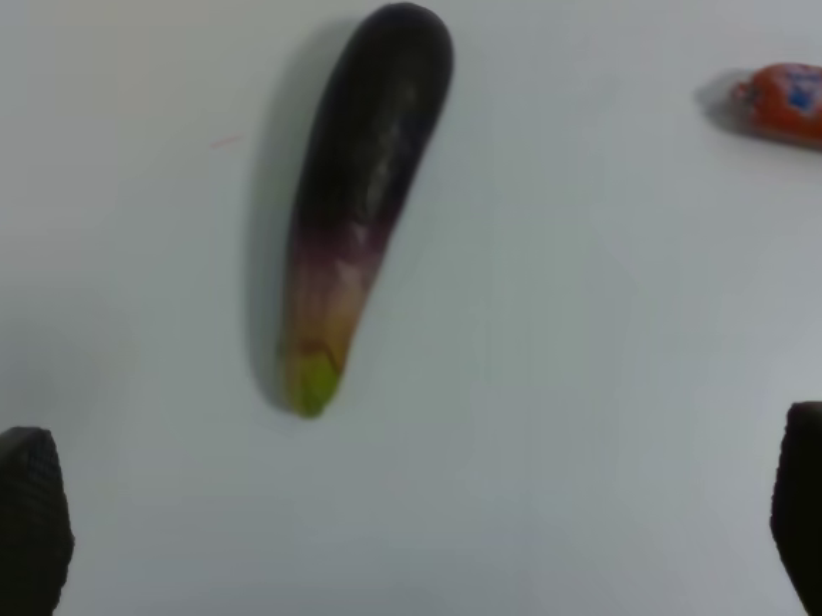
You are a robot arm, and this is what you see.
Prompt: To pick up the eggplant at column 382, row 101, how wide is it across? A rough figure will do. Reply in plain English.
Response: That'd be about 36 mm.

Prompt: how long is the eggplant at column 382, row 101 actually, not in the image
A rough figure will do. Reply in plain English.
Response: About 136 mm.

